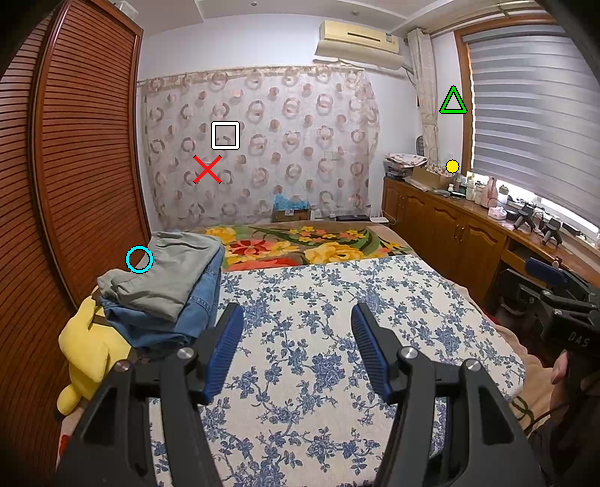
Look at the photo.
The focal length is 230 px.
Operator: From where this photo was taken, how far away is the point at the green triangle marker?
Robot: 1.42 m
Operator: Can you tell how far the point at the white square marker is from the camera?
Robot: 1.84 m
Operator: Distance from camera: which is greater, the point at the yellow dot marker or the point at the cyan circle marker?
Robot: the point at the yellow dot marker
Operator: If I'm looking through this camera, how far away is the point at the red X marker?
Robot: 1.94 m
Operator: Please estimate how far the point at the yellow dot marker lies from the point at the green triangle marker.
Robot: 0.66 m
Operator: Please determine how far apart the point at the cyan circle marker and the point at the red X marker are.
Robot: 1.20 m
